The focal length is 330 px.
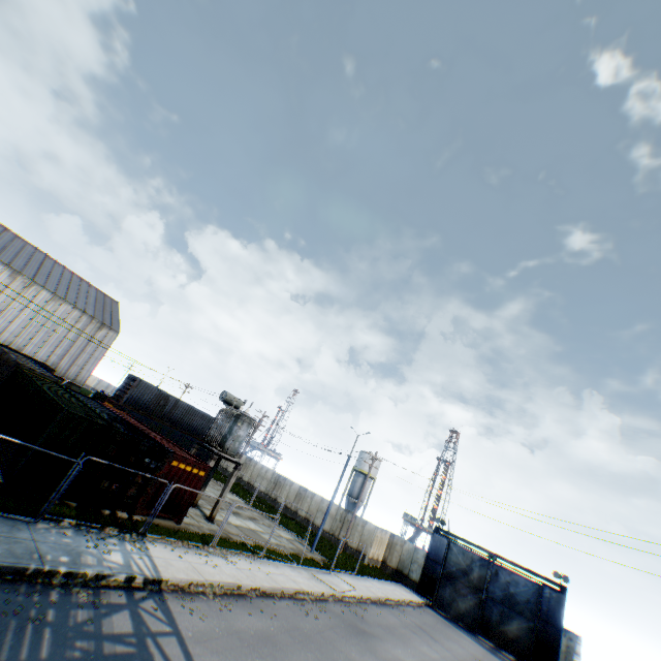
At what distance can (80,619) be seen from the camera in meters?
7.73

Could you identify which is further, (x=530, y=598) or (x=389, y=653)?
(x=530, y=598)

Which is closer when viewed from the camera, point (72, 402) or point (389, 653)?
point (389, 653)

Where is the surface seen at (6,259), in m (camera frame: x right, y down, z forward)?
(-42.98, -9.39, 43.88)

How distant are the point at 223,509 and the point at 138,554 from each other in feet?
49.1

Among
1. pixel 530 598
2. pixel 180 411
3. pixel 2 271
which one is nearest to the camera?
pixel 530 598

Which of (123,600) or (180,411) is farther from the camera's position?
(180,411)

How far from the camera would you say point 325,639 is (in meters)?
12.9

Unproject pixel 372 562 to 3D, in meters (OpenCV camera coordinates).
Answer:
(4.18, 23.17, 33.03)

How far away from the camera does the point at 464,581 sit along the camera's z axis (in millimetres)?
30328

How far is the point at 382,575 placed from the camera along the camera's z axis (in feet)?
102

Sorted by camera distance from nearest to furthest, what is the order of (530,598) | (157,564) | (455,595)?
(157,564) → (530,598) → (455,595)

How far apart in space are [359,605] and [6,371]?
1157 inches

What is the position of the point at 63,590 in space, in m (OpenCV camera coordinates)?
(-6.79, 6.61, 8.41)

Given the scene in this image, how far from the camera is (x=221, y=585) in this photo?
41.8 feet

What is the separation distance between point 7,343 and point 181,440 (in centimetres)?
2893

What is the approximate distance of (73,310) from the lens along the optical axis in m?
48.8

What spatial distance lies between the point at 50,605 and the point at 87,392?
3063 inches

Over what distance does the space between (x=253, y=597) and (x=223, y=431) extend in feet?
34.1

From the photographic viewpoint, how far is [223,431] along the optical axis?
22078 millimetres

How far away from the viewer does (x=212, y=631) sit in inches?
386

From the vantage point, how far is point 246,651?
9672mm

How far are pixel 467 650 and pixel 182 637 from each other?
71.5ft
